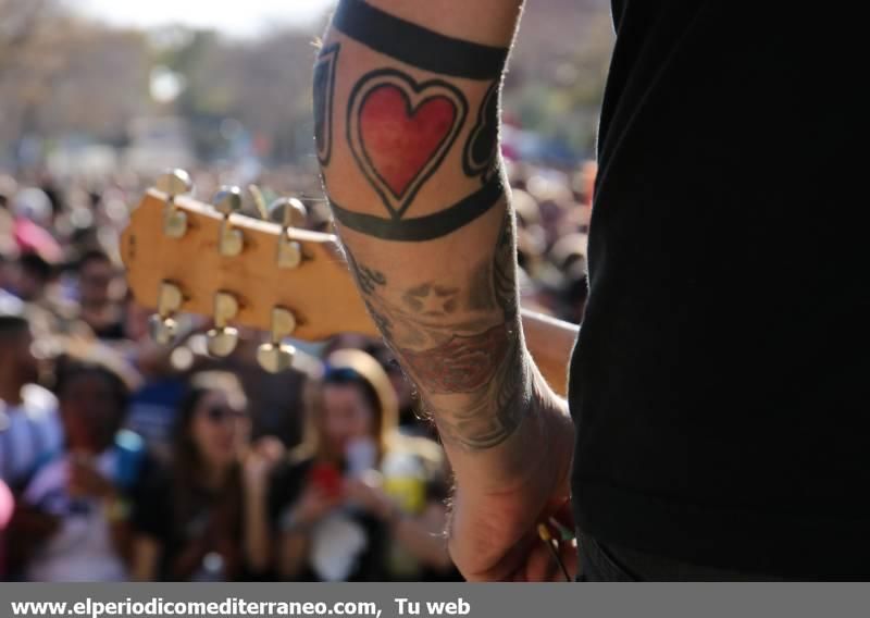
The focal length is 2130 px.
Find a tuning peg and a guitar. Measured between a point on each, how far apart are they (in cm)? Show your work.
Tuning peg: at (227, 231), depth ≈ 133.4 cm
Guitar: at (264, 277), depth ≈ 135.6 cm
Offset in the image plane ≈ 3.6 cm
Depth offset = 135.6 - 133.4 = 2.2 cm
Straight-line distance = √(offset in the image plane² + depth offset²) = √(3.6² + 2.2²) = 4.2 cm
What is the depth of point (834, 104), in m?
0.945
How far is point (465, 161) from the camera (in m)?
1.037
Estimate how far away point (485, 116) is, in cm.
103.4
